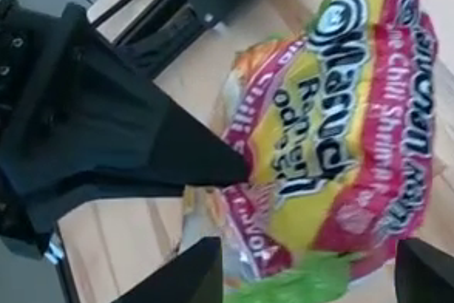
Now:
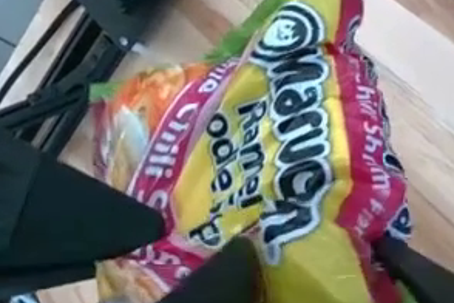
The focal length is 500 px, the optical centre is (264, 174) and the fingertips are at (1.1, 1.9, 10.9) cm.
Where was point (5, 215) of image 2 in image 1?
[143, 140]
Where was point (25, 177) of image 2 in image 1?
[159, 113]
